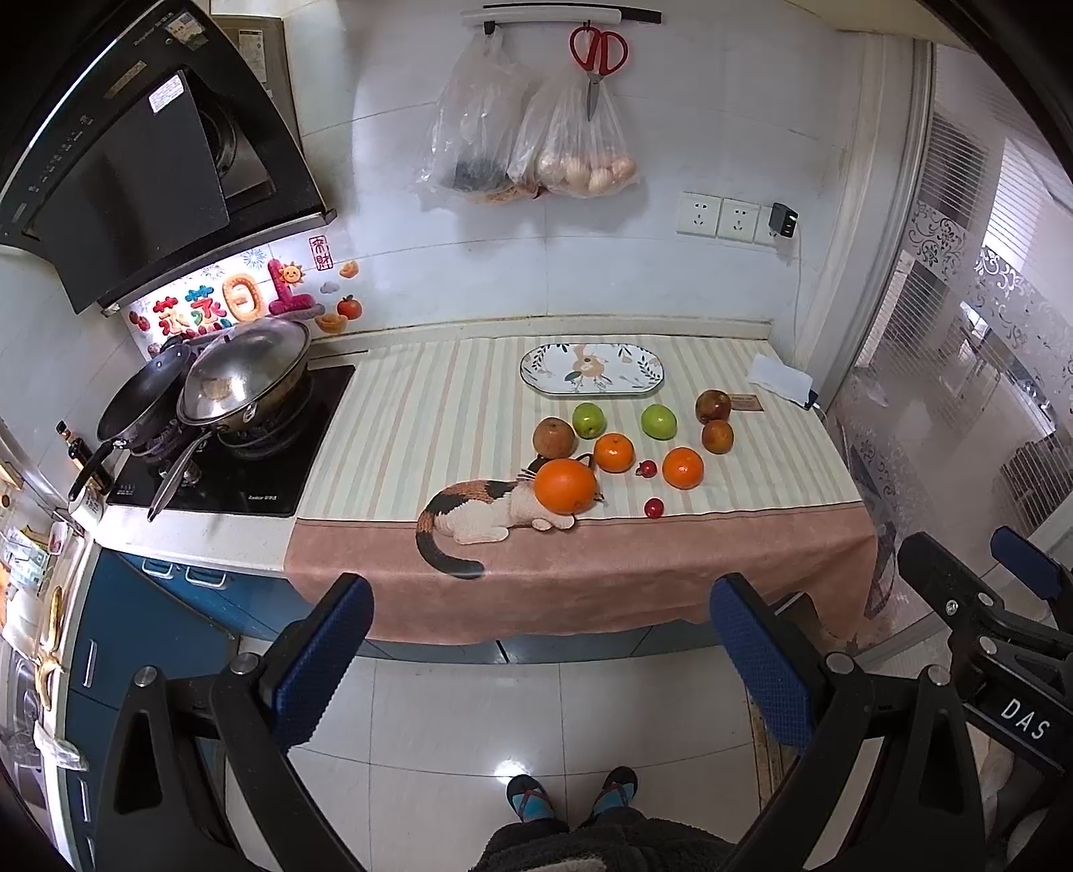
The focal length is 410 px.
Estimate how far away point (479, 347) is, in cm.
86.7
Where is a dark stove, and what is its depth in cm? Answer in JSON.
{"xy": [259, 473], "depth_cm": 64.9}
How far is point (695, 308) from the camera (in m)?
0.847
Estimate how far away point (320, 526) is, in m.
0.582
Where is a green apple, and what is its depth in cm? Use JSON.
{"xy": [657, 419], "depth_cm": 65.3}
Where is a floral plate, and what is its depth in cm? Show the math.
Pixel: (560, 367)
Edges: (520, 369), (663, 369)
Apparent span = 663 - 520 = 143 px
True span: about 28.0 cm
Depth = focal length * true span / apparent span = 410 * 28.0 / 143 = 80.3 cm
